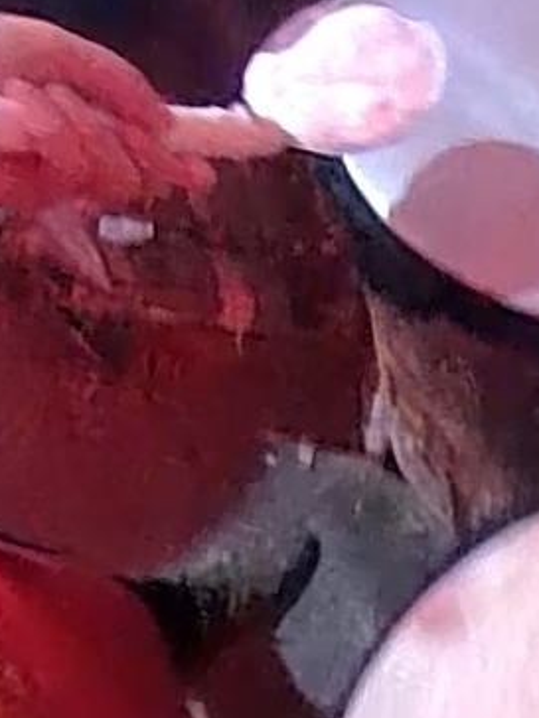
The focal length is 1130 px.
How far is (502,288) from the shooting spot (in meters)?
0.61

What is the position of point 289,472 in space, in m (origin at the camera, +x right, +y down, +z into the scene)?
(0.025, 0.137, 1.388)

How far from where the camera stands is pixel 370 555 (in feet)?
4.46

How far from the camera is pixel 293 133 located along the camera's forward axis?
21.45 inches

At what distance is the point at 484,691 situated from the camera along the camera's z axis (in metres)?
0.53

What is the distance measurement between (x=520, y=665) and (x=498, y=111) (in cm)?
31.4

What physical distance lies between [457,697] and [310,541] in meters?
0.84

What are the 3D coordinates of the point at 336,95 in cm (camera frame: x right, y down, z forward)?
(3.3, -12.8, 54.5)

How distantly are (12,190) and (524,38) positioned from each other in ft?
1.23

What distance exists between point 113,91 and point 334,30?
0.17 m

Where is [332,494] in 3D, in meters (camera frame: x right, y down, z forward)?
(0.078, 0.163, 1.381)

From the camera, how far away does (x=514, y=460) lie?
2.643 feet

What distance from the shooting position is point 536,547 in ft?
1.79

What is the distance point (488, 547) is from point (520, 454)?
0.26 metres

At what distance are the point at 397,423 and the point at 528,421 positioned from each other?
16.6cm

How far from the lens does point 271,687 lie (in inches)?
51.13

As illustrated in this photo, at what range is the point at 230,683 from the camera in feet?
4.27

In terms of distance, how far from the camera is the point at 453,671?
531 mm
